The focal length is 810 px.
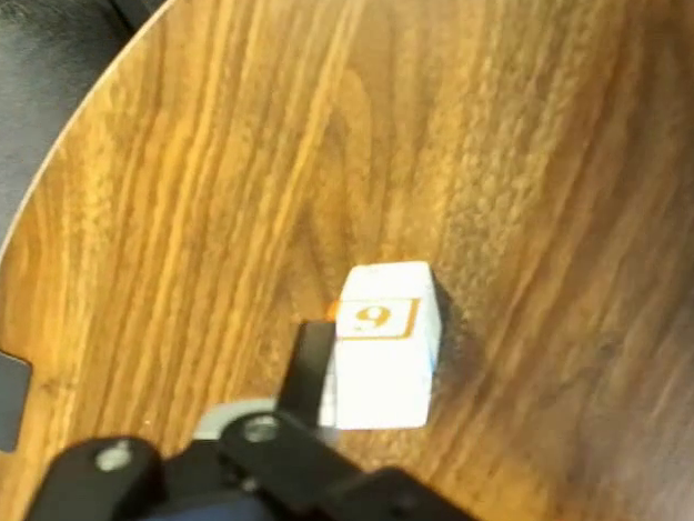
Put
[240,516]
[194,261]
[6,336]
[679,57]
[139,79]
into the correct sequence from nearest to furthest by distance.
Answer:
[240,516]
[679,57]
[139,79]
[194,261]
[6,336]

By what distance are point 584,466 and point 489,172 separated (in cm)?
12.8

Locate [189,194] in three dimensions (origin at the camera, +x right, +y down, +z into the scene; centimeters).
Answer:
(-5.7, -2.4, 29.9)

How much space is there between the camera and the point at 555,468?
320mm

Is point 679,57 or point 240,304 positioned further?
point 240,304

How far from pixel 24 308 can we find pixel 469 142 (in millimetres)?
188

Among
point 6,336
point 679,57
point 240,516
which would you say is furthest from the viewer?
point 6,336

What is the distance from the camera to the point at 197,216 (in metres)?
0.30

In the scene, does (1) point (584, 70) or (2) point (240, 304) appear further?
(2) point (240, 304)

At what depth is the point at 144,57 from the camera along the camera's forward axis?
0.28 metres

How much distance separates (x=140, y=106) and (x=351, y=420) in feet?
0.43

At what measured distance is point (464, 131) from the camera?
271mm

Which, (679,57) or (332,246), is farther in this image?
(332,246)

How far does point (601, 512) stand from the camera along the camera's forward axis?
325mm

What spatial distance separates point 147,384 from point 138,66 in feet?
0.42

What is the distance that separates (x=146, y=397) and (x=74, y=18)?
0.91 metres

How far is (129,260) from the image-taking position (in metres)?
0.32

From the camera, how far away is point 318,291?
0.31m

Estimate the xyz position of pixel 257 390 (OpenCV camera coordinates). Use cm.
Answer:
(-3.6, 5.2, 32.9)

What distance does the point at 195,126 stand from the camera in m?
0.29

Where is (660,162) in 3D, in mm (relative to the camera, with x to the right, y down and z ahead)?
(104, -32, 264)

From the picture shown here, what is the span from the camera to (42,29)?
41.58 inches

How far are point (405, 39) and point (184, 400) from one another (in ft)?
0.56
